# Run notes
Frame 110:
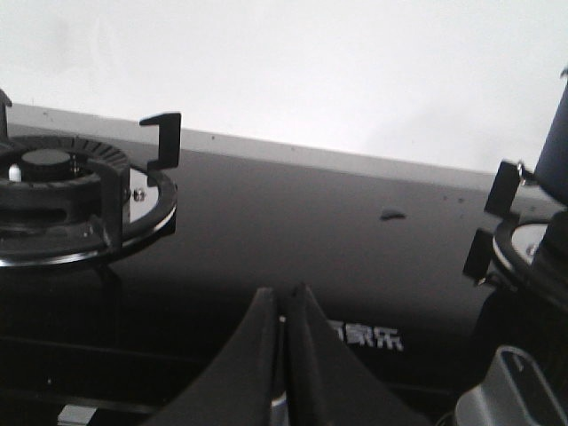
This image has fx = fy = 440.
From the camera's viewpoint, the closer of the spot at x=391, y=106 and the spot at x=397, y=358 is the spot at x=397, y=358.
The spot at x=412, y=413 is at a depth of 6.5 cm.
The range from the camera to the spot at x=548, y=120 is 55.7 cm.
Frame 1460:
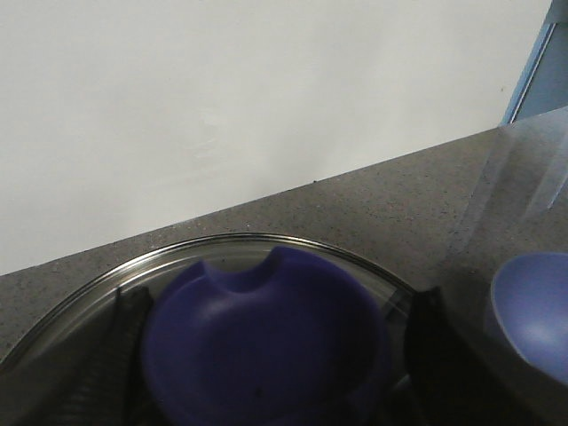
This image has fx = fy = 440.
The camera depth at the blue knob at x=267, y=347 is 10.4 cm.
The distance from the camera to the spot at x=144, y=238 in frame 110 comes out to 30.5 cm.
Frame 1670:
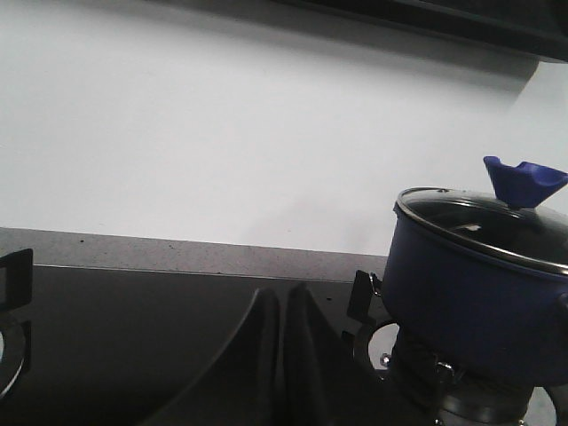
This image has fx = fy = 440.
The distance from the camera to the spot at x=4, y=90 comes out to 46.8 cm.
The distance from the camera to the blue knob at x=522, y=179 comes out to 30.3 cm.
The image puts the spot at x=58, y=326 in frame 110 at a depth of 22.0 cm.
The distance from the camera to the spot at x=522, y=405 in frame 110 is 15.9 cm.
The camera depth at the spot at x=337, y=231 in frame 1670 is 61.1 cm.
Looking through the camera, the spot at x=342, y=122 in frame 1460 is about 48.2 cm away.
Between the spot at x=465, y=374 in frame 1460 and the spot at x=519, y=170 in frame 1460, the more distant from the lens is the spot at x=519, y=170 in frame 1460.
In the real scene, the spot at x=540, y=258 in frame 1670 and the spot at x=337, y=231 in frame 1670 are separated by 35.9 cm, point to point.
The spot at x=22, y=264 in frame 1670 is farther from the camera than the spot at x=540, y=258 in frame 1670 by 9.2 cm.
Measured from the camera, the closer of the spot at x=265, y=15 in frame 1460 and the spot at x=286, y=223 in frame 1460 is the spot at x=265, y=15 in frame 1460.
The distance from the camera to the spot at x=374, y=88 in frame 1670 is 55.6 cm.
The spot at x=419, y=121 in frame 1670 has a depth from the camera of 58.4 cm.
